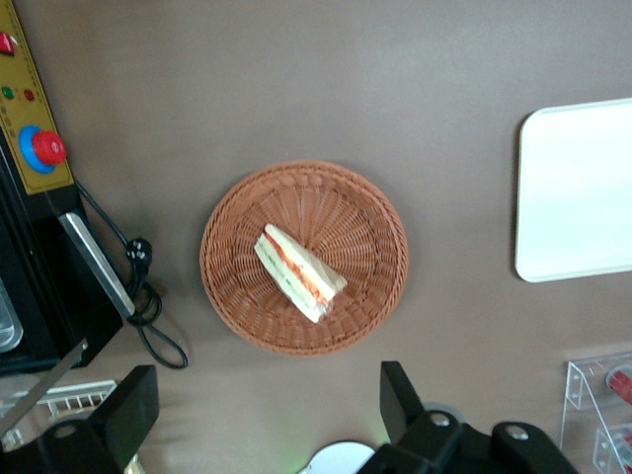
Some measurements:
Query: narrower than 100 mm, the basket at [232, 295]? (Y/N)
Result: N
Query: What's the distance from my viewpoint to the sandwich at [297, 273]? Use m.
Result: 0.502 m
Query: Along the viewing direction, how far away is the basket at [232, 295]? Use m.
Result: 0.574 m
